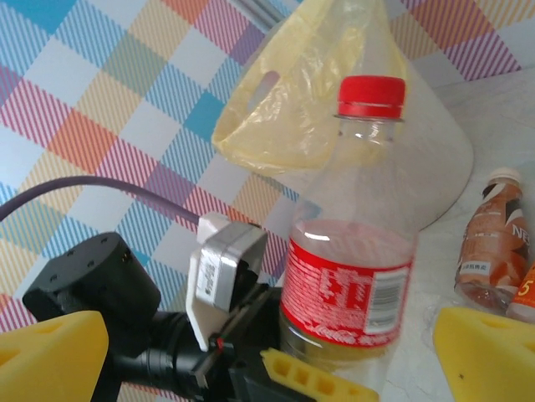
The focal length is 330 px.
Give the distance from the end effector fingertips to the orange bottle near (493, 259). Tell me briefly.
Close to 30.8 centimeters.
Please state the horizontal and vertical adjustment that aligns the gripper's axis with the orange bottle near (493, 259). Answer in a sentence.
You'd move 21.7 centimeters right and 11.3 centimeters down.
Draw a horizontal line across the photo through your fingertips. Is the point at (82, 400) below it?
Yes.
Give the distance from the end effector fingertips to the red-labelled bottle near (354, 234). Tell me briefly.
Close to 7.3 centimeters.
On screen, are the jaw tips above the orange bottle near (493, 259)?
No.
